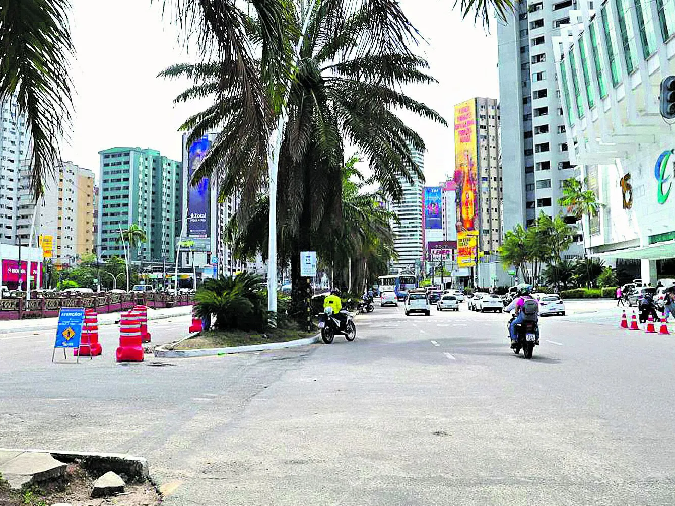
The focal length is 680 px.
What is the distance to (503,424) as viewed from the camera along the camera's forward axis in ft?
25.5

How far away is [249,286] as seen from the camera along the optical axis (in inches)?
840

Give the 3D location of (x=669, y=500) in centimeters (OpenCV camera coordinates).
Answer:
(241, 180, 482)

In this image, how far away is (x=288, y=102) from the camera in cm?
688

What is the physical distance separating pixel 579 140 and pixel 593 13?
491 inches

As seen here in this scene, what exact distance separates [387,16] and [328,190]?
63.0 ft

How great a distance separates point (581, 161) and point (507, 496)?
70.6 meters

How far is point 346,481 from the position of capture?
218 inches

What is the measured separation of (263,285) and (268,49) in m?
17.0

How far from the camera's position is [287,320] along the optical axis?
23.9 m

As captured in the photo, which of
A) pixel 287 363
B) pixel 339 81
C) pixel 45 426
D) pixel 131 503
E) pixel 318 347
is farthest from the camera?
pixel 339 81

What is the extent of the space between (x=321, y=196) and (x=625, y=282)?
59193 mm

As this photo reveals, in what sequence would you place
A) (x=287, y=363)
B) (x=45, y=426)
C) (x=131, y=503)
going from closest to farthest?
(x=131, y=503) → (x=45, y=426) → (x=287, y=363)

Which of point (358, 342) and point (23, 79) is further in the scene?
point (358, 342)

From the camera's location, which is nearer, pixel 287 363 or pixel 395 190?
pixel 287 363

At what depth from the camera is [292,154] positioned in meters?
20.9

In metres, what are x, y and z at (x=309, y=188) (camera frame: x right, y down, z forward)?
(-0.97, -2.26, 23.93)

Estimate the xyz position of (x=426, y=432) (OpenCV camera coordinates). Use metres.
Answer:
(0.99, 1.98, 7.46)

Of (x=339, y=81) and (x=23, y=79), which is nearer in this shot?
(x=23, y=79)

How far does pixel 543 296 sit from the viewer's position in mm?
46233

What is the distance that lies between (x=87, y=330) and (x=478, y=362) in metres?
9.94

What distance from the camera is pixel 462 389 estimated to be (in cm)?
1067

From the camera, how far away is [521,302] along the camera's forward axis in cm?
1603
